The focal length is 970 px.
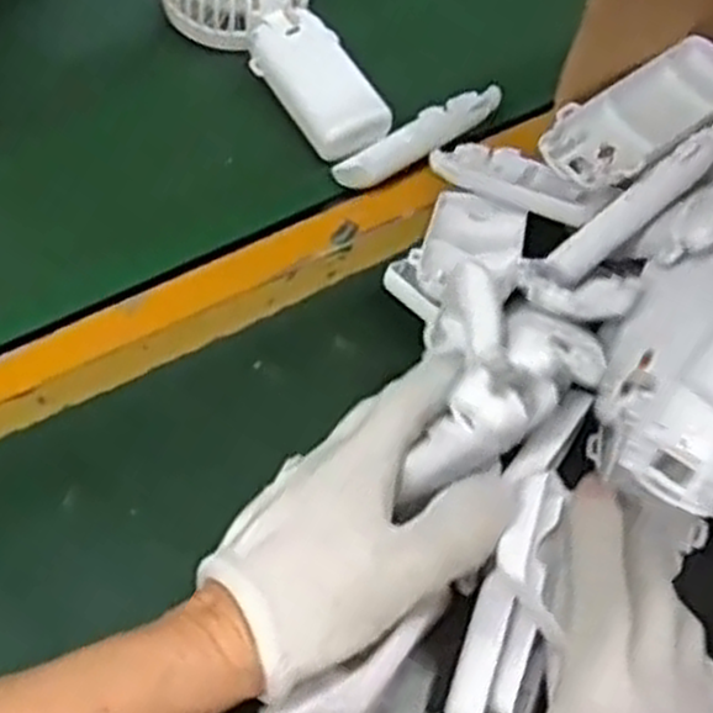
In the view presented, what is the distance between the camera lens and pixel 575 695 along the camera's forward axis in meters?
0.34

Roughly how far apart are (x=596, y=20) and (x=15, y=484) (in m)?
0.33

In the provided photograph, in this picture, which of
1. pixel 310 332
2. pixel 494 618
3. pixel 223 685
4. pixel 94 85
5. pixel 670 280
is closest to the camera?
pixel 223 685

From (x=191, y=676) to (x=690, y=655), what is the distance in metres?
0.18

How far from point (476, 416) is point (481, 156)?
0.22m

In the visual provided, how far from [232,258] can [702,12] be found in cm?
25.1

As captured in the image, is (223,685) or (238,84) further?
(238,84)

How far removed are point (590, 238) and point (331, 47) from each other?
19.9cm

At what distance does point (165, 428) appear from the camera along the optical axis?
44.6 centimetres

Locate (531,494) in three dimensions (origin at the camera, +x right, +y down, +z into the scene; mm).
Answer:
(60, 47, 344)

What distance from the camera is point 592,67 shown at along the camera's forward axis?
1.484ft

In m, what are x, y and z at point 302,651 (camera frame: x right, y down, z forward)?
(-0.018, 0.100, 0.332)

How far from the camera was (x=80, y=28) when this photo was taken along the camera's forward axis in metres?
0.55

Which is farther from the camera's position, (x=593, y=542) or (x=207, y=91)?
(x=207, y=91)

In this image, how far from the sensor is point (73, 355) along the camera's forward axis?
0.46 meters

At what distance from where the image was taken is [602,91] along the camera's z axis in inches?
18.56

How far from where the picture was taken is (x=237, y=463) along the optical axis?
17.40 inches

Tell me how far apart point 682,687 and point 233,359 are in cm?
23.5

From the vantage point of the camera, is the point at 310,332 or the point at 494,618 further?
the point at 310,332

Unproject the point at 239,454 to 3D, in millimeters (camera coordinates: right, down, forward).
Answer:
(-54, 45, 444)

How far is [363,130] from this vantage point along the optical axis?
0.53 metres

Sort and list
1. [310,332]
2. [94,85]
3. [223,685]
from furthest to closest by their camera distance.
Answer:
[94,85] → [310,332] → [223,685]

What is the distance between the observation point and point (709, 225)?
41.0 cm
